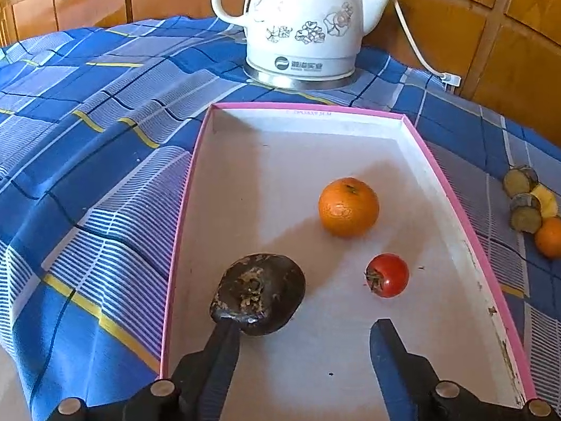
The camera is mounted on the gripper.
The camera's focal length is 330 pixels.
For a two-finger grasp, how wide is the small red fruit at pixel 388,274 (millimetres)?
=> 27 millimetres
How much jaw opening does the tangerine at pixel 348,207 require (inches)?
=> 1.6 inches
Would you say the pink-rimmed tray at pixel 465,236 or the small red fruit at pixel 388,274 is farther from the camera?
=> The pink-rimmed tray
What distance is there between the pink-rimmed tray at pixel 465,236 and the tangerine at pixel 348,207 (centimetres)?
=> 8.7 centimetres
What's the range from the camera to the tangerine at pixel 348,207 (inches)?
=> 7.9 inches
